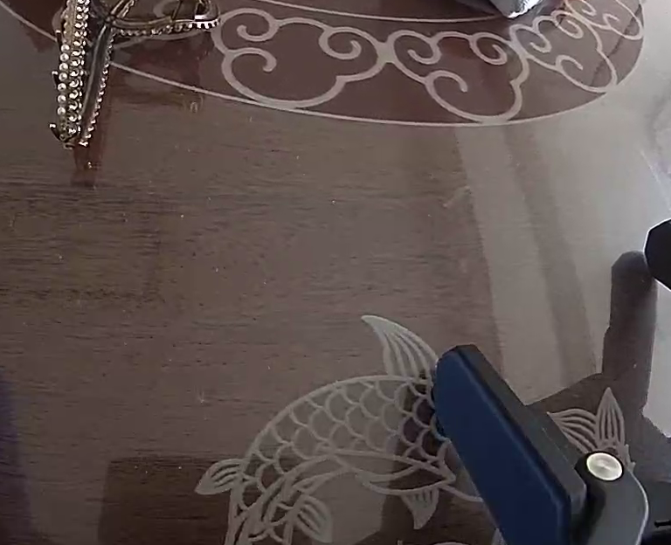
foreground pick, the spot at (576, 127) vs the spot at (323, 528) = spot at (323, 528)
the spot at (315, 82) distance from lens (cm) = 15.9
distance between the spot at (576, 127) and the spot at (323, 528) (cm) = 15.2
the spot at (311, 401) z-depth (cm) = 11.8
spatial distance the spot at (315, 82) to the spot at (311, 401) (cm) = 9.5
point-to-point distance the spot at (398, 513)–the spot at (565, 243) (cm) = 9.0
farther target (the spot at (238, 277), the spot at (565, 243)) = spot at (565, 243)
